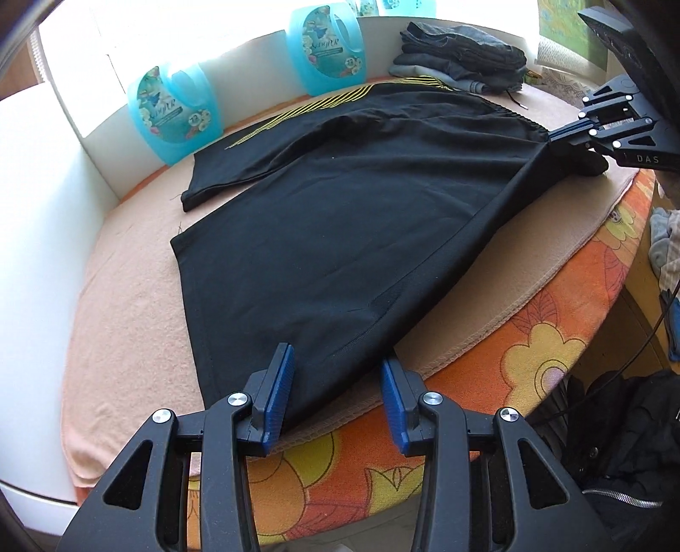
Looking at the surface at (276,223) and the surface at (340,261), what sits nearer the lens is the surface at (340,261).
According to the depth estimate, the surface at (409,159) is 210 millimetres from the camera.
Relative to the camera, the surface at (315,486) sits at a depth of 95 millimetres.
